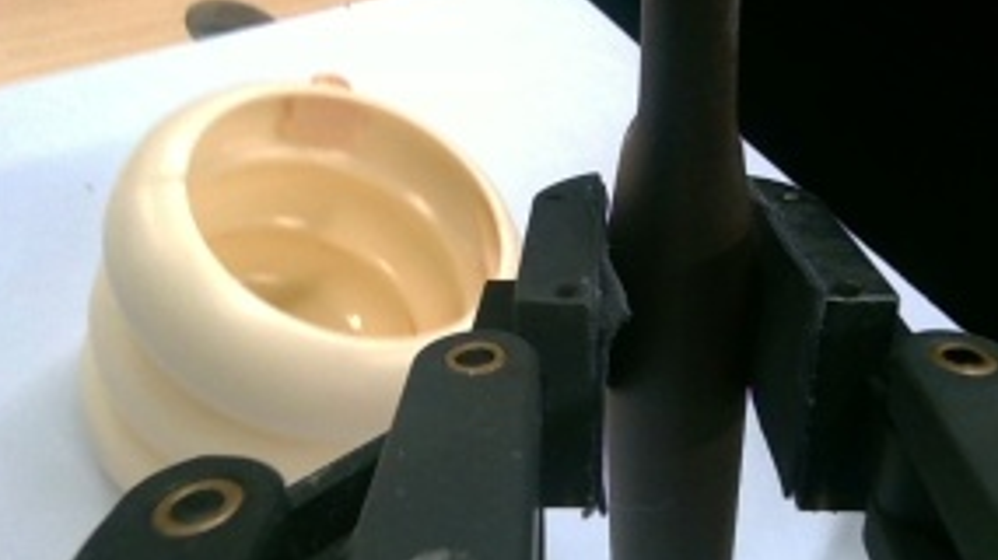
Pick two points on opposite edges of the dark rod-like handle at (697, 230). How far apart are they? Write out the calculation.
True span ≈ 1.8 cm
Endpoints: (610, 229), (754, 232)
Span in the image = sqrt((754 - 610)^2 + (232 - 229)^2) = 144 px
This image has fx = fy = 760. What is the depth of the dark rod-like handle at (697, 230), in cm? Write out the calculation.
Depth = focal length * true span / span in the image = 760 * 1.8 / 144 = 9.5 cm
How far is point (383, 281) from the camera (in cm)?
25.3
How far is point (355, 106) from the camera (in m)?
0.22
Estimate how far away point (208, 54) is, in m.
0.33
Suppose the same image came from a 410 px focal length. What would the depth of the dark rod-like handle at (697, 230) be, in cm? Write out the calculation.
Depth = focal length * true span / span in the image = 410 * 1.8 / 144 = 5.1 cm
